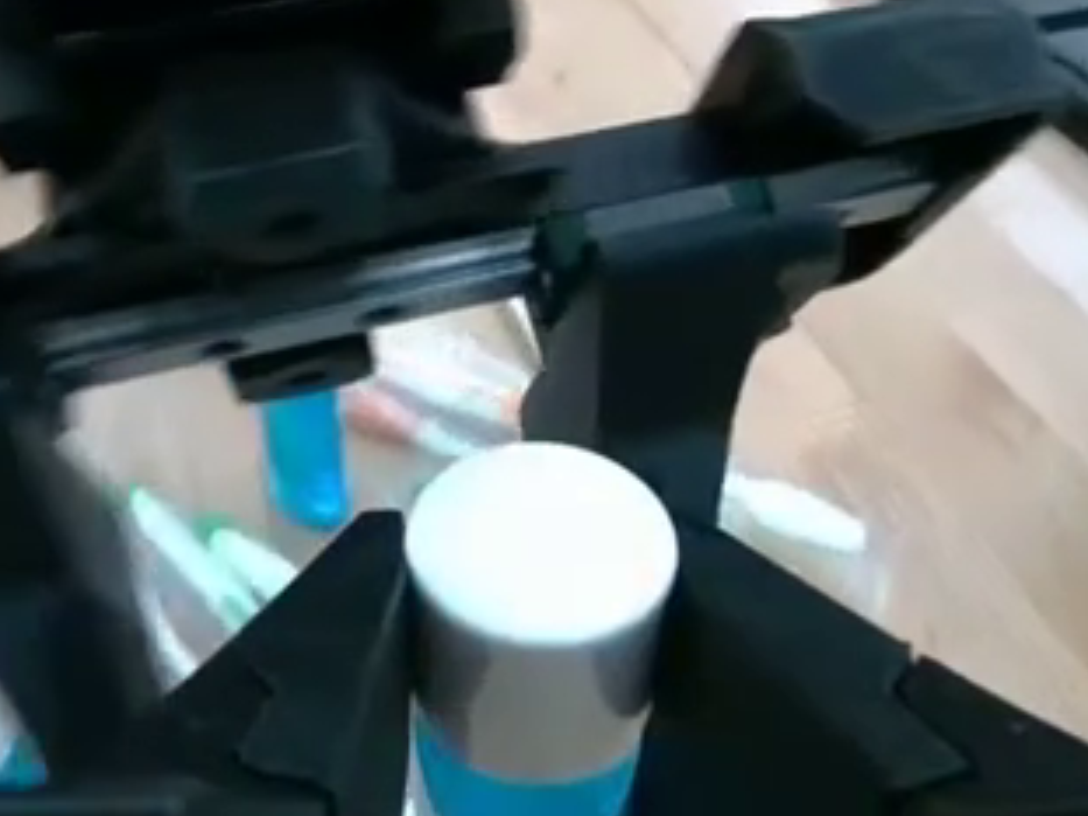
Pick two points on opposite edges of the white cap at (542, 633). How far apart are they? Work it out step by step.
Physical size ~ 3.0 cm
Endpoints: (542, 443), (542, 779)
Size in pixels = 779 - 443 = 336 px
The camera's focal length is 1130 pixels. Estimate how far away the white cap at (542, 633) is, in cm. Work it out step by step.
Depth = focal length * physical size / size in pixels = 1130 * 3.0 / 336 = 10.1 cm
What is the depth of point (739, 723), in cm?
7.7
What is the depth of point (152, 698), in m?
0.135
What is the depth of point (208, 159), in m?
0.119
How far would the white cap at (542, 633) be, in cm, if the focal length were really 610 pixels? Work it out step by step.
Depth = focal length * physical size / size in pixels = 610 * 3.0 / 336 = 5.4 cm
